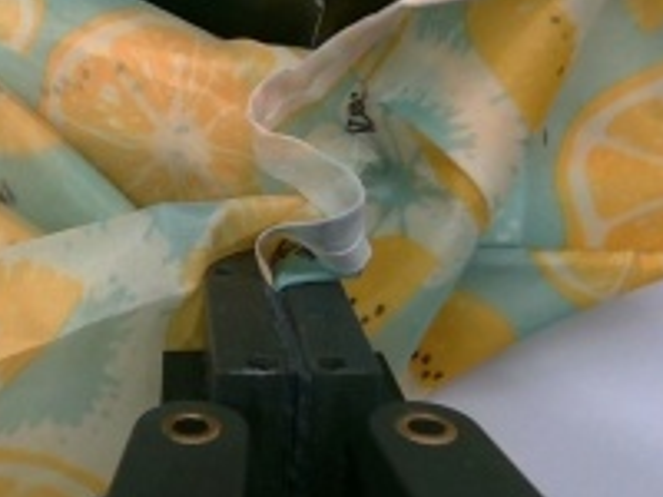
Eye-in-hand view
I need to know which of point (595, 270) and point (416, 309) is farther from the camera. Point (595, 270)
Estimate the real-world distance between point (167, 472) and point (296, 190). Around 1.9 inches
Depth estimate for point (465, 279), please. Around 4.7 inches
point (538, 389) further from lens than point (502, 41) Yes
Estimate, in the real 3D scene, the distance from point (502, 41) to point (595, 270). Around 1.6 inches
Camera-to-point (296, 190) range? Around 3.9 inches
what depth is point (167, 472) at Around 2.4 inches
